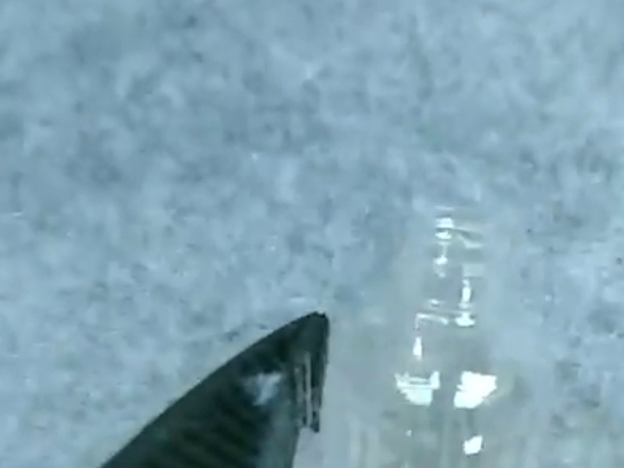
what depth is point <396, 459> at
(in mm)
=> 158mm.
Say the depth of point <22, 226>. (in mm)
=> 150mm.
Verify: point <345, 90> has smaller depth from the camera than point <225, 465>. Write 1 for yes and 0 for no.
=> 0
is the camera less than 200mm away from point <157, 332>
Write 1 for yes and 0 for no.
=> 1
What depth does the camera see point <340, 274> at (mm)?
=> 147mm.
Roughly how far is point <345, 90> from point <157, 332> in the actual scene (mm)?
=> 66mm.
Depth reading at point <426, 43> (mm)?
=> 128mm.
